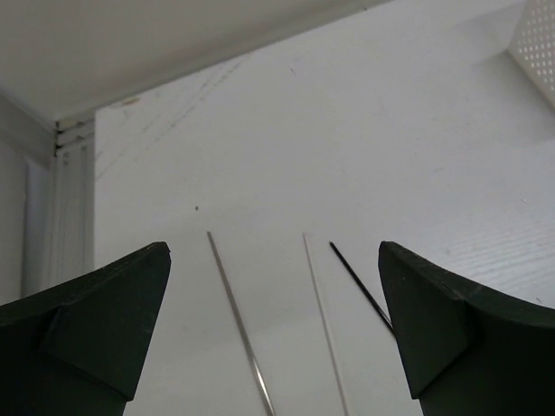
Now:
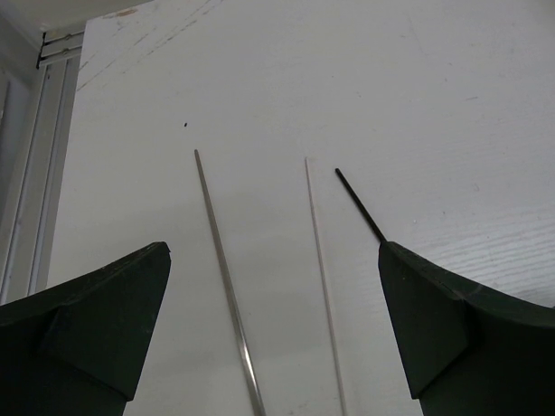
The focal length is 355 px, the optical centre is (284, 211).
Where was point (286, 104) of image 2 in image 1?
[281, 184]
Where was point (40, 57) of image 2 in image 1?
[56, 145]
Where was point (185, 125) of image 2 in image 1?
[196, 208]
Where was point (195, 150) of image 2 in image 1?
[208, 232]
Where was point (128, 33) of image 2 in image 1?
[135, 121]
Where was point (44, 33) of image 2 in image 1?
[57, 122]
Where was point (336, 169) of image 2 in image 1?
[330, 243]
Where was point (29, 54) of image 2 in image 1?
[46, 143]
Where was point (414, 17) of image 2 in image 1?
[384, 95]
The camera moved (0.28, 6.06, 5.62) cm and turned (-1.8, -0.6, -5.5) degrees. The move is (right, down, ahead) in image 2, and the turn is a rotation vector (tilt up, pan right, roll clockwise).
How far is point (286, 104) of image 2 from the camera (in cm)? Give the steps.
In image 1: (281, 184)
Lens distortion: small
Without the rotation = (281, 184) rotated by (1.8, 0.6, 5.5) degrees = (288, 173)
Parallax in y = 173 - 104 = 69 px
Pixels from centre = 173 - 211 = -38 px
Depth = (focal length × move down - pixels from centre × move ahead) / parallax = (355 × 6.06 - (-38) × 5.62) / 69 = (2151.3 - (-213.56)) / 69 = 2364.86 / 69 = 34.3 cm
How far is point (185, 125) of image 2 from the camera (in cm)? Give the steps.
In image 1: (196, 208)
Lens distortion: small
Without the rotation = (196, 208) rotated by (1.8, 0.6, 5.5) degrees = (201, 189)
Parallax in y = 189 - 125 = 64 px
Pixels from centre = 189 - 211 = -22 px
Depth = (focal length × move down - pixels from centre × move ahead) / parallax = (355 × 6.06 - (-22) × 5.62) / 64 = (2151.3 - (-123.64)) / 64 = 2274.94 / 64 = 35.5 cm
